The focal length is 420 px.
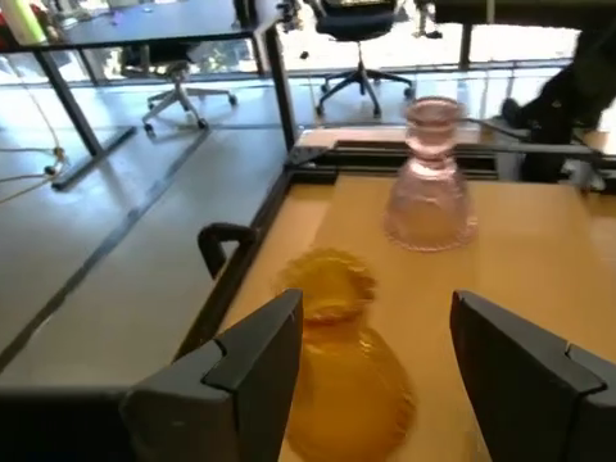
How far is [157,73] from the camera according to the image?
9.527ft

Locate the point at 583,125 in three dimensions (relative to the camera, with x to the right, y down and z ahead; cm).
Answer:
(33.0, -12.7, 47.4)

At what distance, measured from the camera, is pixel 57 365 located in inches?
59.93

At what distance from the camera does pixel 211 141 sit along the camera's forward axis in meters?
2.743

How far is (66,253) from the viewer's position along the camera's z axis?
2.034 meters

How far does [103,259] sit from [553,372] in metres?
2.134

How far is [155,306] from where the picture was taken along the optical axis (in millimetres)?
1674

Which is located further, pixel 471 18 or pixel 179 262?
pixel 179 262

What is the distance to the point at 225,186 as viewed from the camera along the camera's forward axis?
2.297 m

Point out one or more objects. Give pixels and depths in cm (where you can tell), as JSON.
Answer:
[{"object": "raised wooden shelf", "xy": [592, 268], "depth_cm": 42.3}, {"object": "pink glass candle holder", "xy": [430, 180]}, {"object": "amber ribbed glass candle holder", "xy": [344, 353]}]

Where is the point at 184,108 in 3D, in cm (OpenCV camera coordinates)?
(-90.5, -90.1, 312.6)

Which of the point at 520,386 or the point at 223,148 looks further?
the point at 223,148

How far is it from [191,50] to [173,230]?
1438 mm

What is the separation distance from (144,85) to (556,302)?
397.4 centimetres

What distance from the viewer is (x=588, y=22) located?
28.73 inches

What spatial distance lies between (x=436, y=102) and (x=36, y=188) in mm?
2897

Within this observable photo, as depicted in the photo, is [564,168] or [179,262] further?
[179,262]

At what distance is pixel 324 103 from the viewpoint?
2.879 metres
